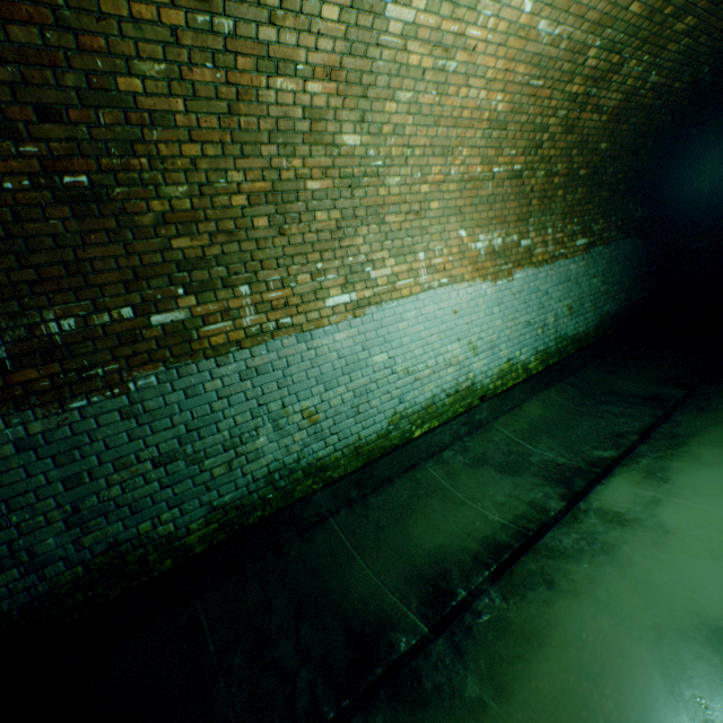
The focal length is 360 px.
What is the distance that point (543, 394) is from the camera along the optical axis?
5.36 meters

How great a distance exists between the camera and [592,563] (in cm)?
284

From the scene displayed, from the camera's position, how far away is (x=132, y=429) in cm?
284

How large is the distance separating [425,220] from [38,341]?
12.6ft

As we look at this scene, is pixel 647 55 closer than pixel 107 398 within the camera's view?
No

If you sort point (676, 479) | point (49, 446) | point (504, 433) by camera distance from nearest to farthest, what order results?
point (49, 446) → point (676, 479) → point (504, 433)

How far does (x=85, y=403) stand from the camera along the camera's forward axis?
2.68 meters

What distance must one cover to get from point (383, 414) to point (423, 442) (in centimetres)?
62

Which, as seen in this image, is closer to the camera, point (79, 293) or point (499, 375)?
point (79, 293)

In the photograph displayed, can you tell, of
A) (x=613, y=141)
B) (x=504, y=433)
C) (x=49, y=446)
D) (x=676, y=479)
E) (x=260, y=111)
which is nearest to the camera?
(x=49, y=446)

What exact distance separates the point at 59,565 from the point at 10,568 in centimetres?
26

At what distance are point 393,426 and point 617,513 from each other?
7.37 ft

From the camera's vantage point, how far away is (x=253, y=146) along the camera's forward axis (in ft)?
9.73

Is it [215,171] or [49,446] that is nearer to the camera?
[49,446]

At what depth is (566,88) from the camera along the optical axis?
181 inches

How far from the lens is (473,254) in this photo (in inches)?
192

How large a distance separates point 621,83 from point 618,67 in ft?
1.38

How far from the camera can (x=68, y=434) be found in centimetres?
263

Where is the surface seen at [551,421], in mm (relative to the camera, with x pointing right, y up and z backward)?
(2553, -810, -4848)

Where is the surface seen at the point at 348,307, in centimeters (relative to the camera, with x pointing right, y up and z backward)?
(-14, 57, -386)

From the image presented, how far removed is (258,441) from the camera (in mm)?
3369

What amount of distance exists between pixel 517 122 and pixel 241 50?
353 centimetres

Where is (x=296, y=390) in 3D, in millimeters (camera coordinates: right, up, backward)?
(-641, -284, -3566)
